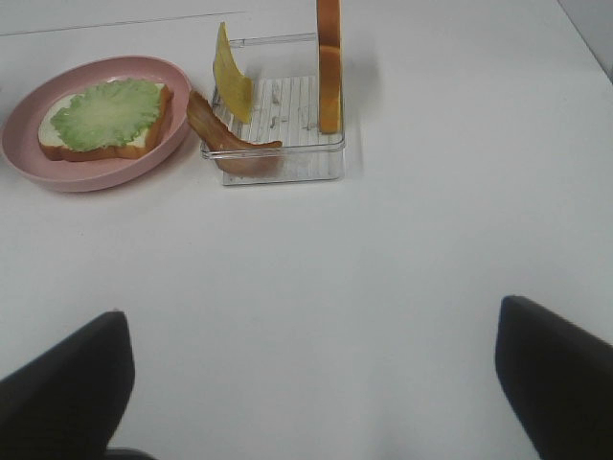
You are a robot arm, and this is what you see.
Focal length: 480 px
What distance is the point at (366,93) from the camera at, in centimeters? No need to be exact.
54 centimeters.
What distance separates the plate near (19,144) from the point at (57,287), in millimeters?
195 millimeters.
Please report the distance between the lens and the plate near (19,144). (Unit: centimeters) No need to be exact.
52 centimeters.
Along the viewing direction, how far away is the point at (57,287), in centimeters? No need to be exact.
42 centimeters.
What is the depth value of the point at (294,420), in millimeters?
327 millimeters.
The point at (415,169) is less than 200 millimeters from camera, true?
No.
